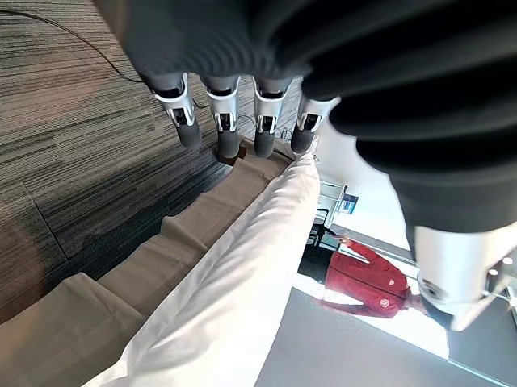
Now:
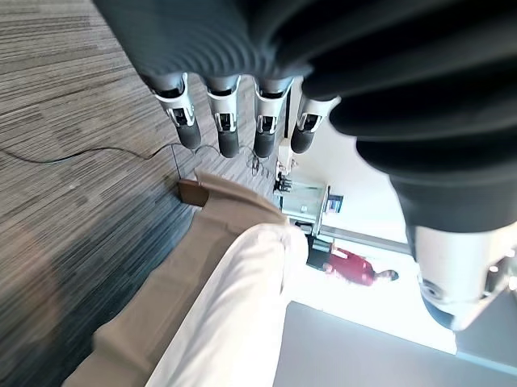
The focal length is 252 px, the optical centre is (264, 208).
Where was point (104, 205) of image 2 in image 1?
[165, 138]
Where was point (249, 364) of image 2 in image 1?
[281, 264]
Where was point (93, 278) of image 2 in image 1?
[145, 199]
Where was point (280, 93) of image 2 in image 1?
on the gripper
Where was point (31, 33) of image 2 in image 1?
out of view
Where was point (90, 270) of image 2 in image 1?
[145, 191]
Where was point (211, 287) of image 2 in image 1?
[252, 208]
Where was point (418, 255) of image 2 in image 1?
on the gripper
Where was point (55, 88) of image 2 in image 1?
hidden
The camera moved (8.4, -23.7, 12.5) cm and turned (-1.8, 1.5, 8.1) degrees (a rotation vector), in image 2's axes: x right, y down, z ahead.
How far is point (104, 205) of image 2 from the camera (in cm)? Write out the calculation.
Match in image 1: (165, 138)
Lens distortion: small
Corrected for the turn = (165, 138) rotated by (1.8, -1.5, -8.1) degrees = (147, 144)
Parallax in y = 144 - 205 = -61 px
Pixels from centre = 144 - 208 = -64 px
Depth = (focal length × move down - pixels from centre × move ahead) / parallax = (252 × (-23.7) - (-64) × 12.5) / (-61) = (-5972.4 - (-800)) / (-61) = -5172.4 / (-61) = 84.8 cm
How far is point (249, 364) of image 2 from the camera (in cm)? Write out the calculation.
Match in image 1: (281, 264)
Lens distortion: small
Corrected for the turn = (281, 264) rotated by (1.8, -1.5, -8.1) degrees = (281, 253)
Parallax in y = 253 - 364 = -111 px
Pixels from centre = 253 - 208 = 45 px
Depth = (focal length × move down - pixels from centre × move ahead) / parallax = (252 × (-23.7) - 45 × 12.5) / (-111) = (-5972.4 - 562.5) / (-111) = -6534.9 / (-111) = 58.9 cm
